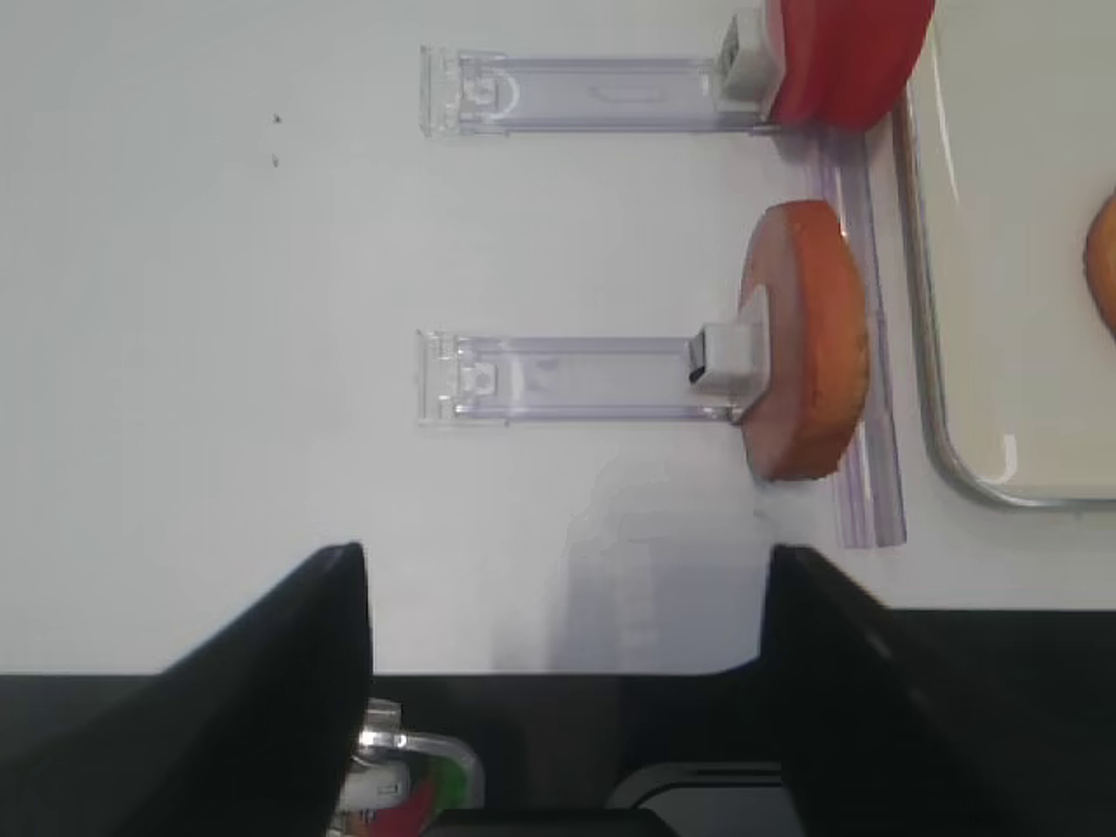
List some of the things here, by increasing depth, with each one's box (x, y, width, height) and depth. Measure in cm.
- orange round object: [741, 201, 129, 279], 24.9 cm
- clear plastic rail: [814, 131, 93, 418], 33.3 cm
- clear plastic rail: [418, 333, 325, 91], 34.1 cm
- cream plastic tray: [900, 0, 216, 507], 36.9 cm
- clear plastic rail: [420, 47, 344, 89], 37.2 cm

